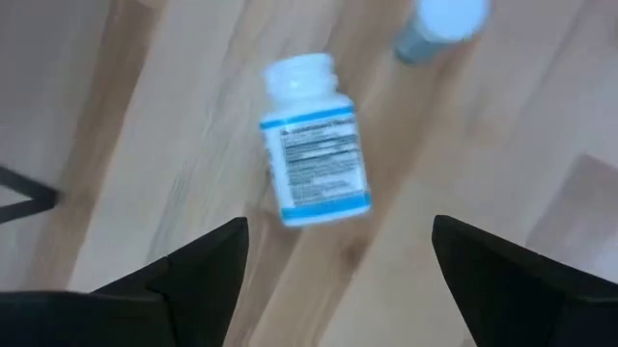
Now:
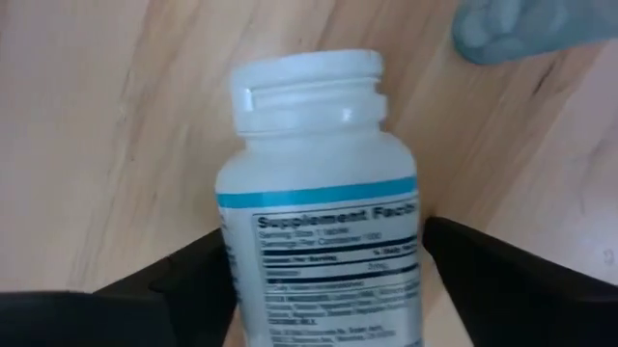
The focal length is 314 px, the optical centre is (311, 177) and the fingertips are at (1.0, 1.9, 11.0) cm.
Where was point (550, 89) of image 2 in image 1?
[446, 76]
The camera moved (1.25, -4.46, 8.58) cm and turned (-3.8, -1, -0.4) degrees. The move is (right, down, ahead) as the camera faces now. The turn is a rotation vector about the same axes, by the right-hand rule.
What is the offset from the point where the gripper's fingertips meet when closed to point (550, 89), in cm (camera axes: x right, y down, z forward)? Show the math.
Match in image 1: (446, 76)
Lens distortion: small
Corrected for the turn = (446, 76) rotated by (3.8, 1, 0.4) degrees = (457, 53)
Shift in x = 457 - 550 = -93 px
Pixels from centre = 457 - 311 = 146 px
Depth = (focal length · move right - pixels from centre · move ahead) / shift = (314 · 1.25 - 146 · 8.58) / (-93) = (392.5 - 1252.68) / (-93) = -860.18 / (-93) = 9.2 cm
Right of the camera = (x - centre x) · depth / focal length = (550 - 311) · 9.2 / 314 = 7.0 cm
Down from the camera = (y - centre y) · depth / focal length = (89 - 177) · 9.2 / 314 = -2.6 cm
Offset = (right, down, depth) - fingertips = (7.0, -2.6, 9.2) - (1.0, 1.9, 11.0) = (6.0, -4.5, -1.8) cm
Between the fingers? no
